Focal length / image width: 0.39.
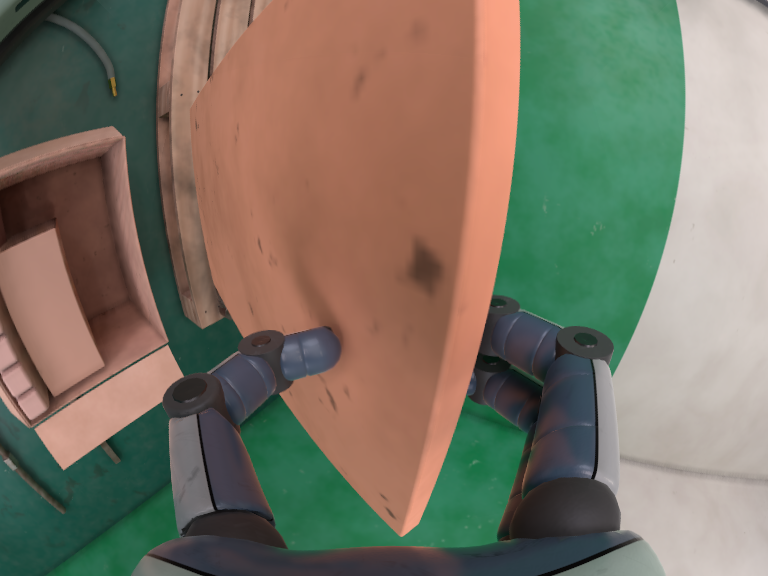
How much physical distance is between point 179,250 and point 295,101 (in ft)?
2.607

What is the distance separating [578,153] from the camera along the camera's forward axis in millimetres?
666

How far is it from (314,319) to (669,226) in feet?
3.250

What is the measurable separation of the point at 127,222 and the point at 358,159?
1.794 feet

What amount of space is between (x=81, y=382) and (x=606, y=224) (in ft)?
4.242

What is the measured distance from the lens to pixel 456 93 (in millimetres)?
48

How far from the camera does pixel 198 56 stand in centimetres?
45.6

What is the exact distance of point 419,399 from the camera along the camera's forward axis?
88mm

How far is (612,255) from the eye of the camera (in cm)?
71.2

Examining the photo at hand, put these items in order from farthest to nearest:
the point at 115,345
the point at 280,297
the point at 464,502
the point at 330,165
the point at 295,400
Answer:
1. the point at 464,502
2. the point at 115,345
3. the point at 295,400
4. the point at 280,297
5. the point at 330,165

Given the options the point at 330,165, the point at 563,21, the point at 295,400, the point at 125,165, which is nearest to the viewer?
the point at 330,165

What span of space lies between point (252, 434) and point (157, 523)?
0.550 m

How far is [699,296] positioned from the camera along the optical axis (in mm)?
570

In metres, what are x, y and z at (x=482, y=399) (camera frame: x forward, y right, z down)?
(0.103, 0.037, 0.042)

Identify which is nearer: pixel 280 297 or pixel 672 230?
pixel 280 297

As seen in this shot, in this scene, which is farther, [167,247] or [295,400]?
[167,247]

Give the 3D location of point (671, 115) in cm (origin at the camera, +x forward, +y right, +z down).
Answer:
(45.9, 80.5, -48.3)

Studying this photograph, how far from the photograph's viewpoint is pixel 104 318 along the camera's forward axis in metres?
0.500

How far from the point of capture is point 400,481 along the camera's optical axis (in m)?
0.120

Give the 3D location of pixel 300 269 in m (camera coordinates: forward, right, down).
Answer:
(0.128, -0.037, -0.008)

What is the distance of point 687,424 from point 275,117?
1.514 metres

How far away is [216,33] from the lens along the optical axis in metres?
0.462
